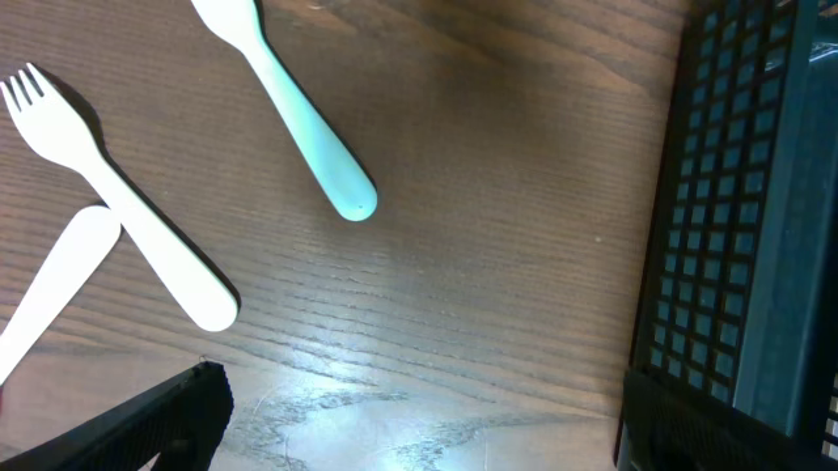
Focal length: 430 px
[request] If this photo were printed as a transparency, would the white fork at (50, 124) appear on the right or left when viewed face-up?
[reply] left
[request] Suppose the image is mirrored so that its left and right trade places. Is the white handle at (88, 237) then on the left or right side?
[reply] right
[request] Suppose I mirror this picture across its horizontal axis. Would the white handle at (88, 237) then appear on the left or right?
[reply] left
